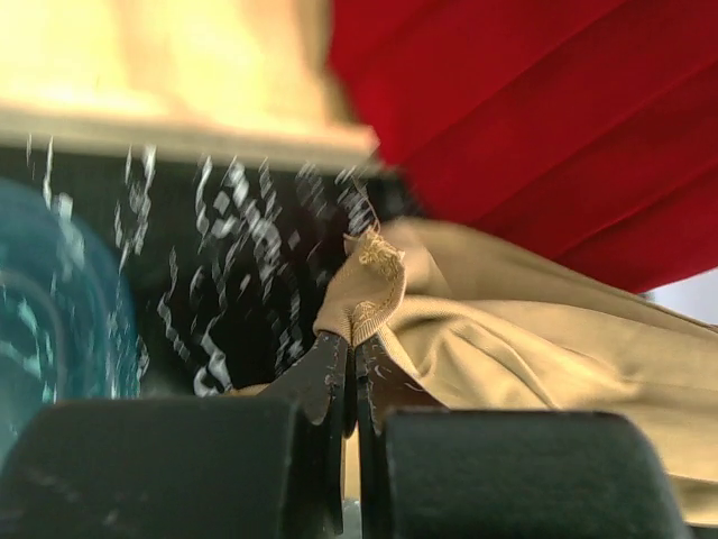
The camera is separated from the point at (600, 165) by 11.2 in.
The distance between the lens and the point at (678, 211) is 10.4 in.
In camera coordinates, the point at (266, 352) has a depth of 14.2 in.
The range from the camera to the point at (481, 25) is 11.5 in.
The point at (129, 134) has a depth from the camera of 12.0 in.
